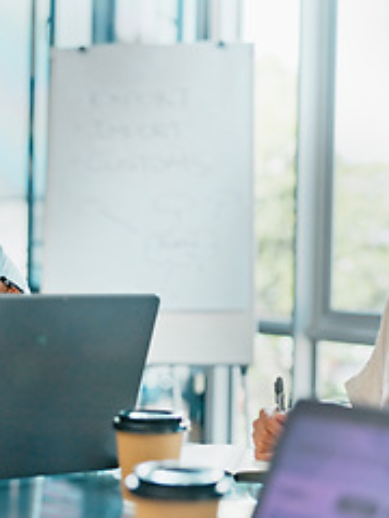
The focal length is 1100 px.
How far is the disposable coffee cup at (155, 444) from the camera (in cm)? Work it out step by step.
Edge pixels: (127, 410), (127, 497)
Physical size parallel to the image plane ≈ 10.4 cm
Size in the image = 497 − 410 = 87 px
Distance = focal length × physical size ÷ size in the image = 1100 × 10.4 ÷ 87 = 131.5 cm
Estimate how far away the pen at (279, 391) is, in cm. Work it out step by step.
Edge pixels: (278, 376), (280, 412)
Physical size parallel to the image plane ≈ 5.3 cm
Size in the image = √((280 − 278)² + (412 − 376)²) = 36 px
Distance = focal length × physical size ÷ size in the image = 1100 × 5.3 ÷ 36 = 161.9 cm
